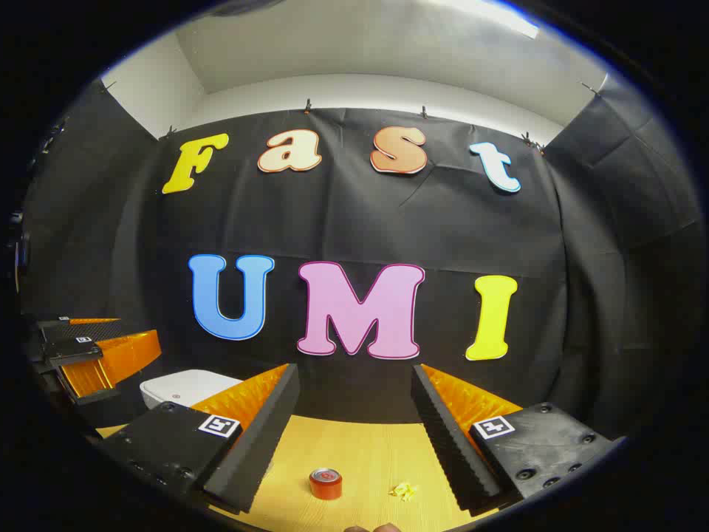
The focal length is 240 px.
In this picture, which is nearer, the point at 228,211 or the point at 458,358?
the point at 458,358

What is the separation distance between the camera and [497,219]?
2.271 feet

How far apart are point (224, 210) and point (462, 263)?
2.585 feet

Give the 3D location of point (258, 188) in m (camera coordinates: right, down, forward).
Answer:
(-0.330, -0.305, 0.727)

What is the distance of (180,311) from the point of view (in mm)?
620

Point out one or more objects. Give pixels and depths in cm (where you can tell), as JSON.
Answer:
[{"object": "small yellow crumpled paper", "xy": [402, 490]}, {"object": "bin", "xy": [187, 385]}, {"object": "pop can", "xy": [326, 483]}, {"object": "light wooden table", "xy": [360, 451], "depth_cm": 48.1}]

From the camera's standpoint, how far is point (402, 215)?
2.279 feet

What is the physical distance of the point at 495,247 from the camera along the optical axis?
0.67 meters

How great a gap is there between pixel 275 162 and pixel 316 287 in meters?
0.55

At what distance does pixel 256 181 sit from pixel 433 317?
767mm

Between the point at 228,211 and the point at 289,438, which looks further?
the point at 228,211

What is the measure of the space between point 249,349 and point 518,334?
2.868 feet

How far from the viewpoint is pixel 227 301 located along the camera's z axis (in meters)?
0.66

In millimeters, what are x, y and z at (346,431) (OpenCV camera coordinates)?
(-22, 617, 593)

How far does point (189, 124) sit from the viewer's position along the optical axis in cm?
78.3

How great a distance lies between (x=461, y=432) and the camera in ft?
0.20

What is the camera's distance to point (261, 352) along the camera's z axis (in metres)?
0.64

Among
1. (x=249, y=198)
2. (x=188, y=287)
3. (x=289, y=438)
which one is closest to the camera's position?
(x=289, y=438)
